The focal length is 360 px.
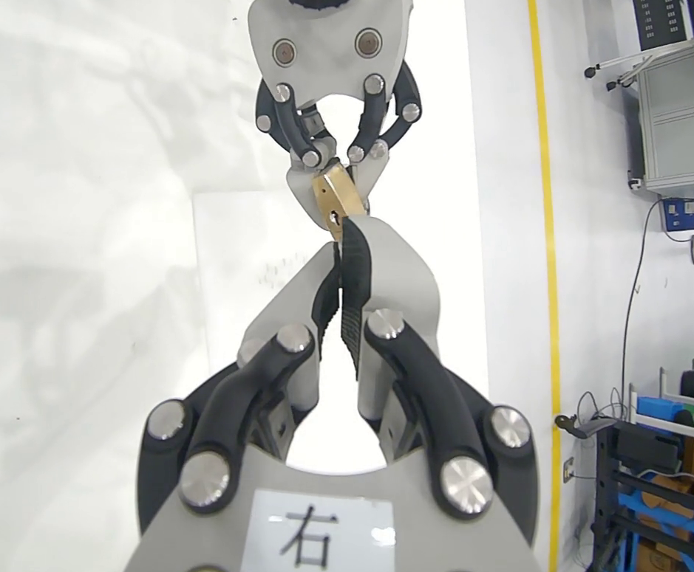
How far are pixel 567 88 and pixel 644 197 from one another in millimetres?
1255

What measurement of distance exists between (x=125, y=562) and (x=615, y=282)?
2.92 m

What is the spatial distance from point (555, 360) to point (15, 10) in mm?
2378

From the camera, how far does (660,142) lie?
2399 mm

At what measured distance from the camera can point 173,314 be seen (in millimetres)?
300

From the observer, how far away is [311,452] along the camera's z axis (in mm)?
381

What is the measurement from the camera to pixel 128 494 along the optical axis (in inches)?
11.62

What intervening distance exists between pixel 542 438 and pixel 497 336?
70.6 centimetres

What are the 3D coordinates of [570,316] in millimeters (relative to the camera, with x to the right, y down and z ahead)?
(1297, 174, 2101)

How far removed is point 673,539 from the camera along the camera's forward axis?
1866 millimetres

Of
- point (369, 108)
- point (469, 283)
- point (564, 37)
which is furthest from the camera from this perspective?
point (564, 37)

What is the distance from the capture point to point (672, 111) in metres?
2.30

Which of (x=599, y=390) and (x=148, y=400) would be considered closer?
(x=148, y=400)

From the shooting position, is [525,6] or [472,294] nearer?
[472,294]

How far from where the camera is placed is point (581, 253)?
2152mm

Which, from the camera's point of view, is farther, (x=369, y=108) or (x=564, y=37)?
(x=564, y=37)

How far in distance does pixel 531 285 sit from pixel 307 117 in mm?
1964

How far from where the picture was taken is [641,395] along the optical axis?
2738 millimetres

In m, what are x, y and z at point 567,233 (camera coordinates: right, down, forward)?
(1.290, -0.306, 2.060)

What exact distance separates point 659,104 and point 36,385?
353.1 centimetres

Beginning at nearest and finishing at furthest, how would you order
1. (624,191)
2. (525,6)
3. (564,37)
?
(525,6), (564,37), (624,191)

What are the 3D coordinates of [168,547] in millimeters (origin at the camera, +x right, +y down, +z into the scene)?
(-31, 46, 61)

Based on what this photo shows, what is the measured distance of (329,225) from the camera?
18.4 cm
